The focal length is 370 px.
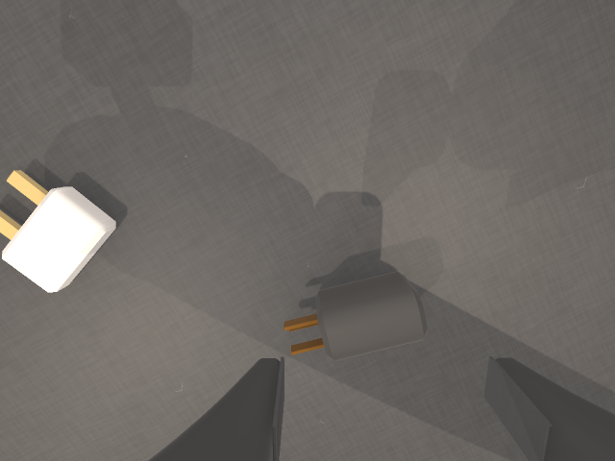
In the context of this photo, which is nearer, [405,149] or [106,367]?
[405,149]

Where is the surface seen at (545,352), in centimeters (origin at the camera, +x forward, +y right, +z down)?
(20.4, 13.2, 6.8)

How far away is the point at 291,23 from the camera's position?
0.548ft

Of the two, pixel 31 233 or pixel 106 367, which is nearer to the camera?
pixel 31 233

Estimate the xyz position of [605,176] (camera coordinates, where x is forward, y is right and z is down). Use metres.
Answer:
(0.184, 0.149, -0.027)

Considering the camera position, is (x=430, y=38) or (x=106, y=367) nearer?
(x=430, y=38)

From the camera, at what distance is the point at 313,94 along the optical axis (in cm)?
17.4

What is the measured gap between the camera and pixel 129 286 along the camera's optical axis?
7.56 inches

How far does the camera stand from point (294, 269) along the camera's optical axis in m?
0.191

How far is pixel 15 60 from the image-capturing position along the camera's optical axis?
0.554 ft

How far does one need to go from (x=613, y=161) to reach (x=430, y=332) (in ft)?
0.409

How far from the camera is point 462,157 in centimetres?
18.1

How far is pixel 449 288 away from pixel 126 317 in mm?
169

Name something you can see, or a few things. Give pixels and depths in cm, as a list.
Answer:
- plug [51,232]: 17.1 cm

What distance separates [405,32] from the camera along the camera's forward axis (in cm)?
16.8

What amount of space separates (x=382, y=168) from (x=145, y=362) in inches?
6.32

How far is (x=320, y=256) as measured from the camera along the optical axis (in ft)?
0.624

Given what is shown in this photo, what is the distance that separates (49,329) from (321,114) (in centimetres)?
17.7
